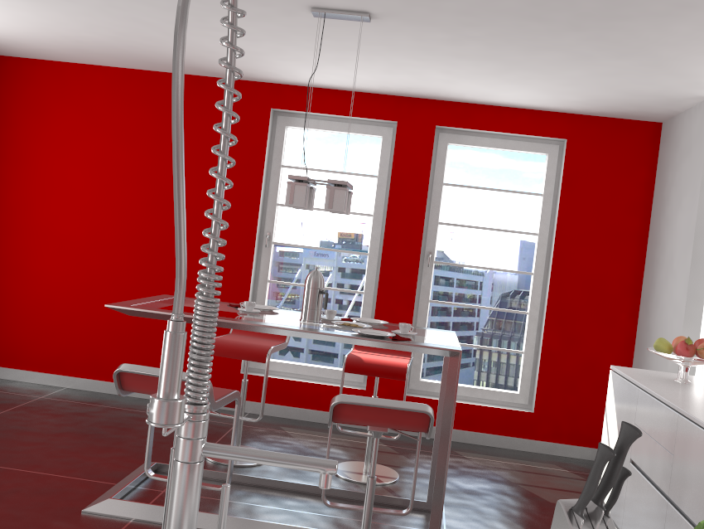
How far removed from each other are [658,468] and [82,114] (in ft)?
16.0

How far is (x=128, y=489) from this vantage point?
12.6ft

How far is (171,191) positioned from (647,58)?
3639mm

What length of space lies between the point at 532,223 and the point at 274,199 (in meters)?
2.05

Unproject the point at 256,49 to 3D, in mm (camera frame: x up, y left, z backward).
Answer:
(1395, 620, -4761)

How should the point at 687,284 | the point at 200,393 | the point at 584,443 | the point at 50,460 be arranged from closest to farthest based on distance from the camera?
the point at 200,393 → the point at 50,460 → the point at 687,284 → the point at 584,443

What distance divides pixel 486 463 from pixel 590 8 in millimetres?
3169

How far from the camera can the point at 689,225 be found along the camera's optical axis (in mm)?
4665

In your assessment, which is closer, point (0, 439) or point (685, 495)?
point (685, 495)

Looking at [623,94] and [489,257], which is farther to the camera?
[489,257]

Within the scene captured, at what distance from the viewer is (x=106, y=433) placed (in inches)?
192

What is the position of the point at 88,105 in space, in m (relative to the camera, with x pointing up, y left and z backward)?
(1.27, 2.12, -5.92)

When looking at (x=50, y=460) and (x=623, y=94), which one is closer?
(x=50, y=460)

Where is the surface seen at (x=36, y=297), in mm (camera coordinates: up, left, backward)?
(-264, 2554, -5993)

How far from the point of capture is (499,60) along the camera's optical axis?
432cm

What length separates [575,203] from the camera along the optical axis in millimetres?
5555

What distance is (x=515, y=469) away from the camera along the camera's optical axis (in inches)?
200

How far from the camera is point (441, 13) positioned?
3592mm

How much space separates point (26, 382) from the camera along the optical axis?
236 inches

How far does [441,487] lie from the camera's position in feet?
11.2

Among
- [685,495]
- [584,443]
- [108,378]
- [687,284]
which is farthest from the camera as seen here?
[108,378]

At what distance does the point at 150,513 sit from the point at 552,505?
2.36 metres

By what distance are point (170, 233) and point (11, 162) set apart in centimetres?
144
